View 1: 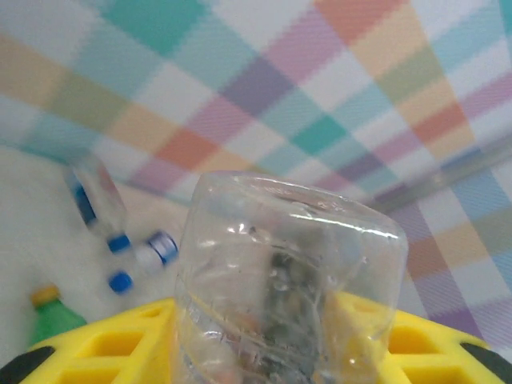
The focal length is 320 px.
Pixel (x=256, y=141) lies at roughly 0.575 metres from the camera.
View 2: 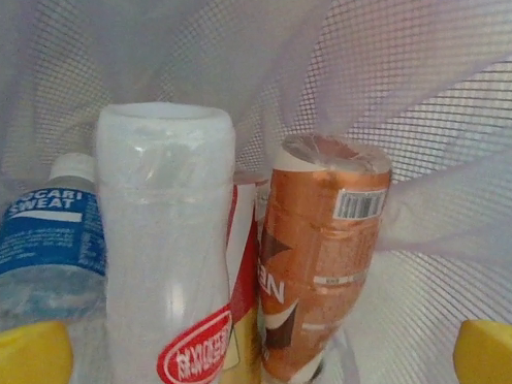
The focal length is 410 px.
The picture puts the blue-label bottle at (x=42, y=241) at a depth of 0.194 metres.
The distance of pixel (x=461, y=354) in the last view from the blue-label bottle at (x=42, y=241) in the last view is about 0.182 metres.
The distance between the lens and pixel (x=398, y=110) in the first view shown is 0.568 metres.
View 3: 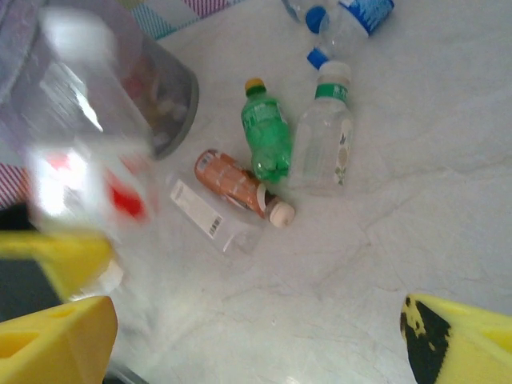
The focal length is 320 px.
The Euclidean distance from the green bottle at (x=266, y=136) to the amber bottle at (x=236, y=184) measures 0.076 metres.
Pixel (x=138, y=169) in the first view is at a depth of 0.580 metres.
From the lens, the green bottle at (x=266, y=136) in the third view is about 0.411 metres away.
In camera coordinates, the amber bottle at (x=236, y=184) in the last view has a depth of 0.428 metres.
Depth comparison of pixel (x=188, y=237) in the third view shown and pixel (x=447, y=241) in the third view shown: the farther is pixel (x=188, y=237) in the third view shown.
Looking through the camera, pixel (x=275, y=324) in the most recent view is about 0.404 metres away.
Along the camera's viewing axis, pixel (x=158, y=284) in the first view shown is 0.538 metres out.
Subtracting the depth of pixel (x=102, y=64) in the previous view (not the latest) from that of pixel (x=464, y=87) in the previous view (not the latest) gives -0.045 metres.
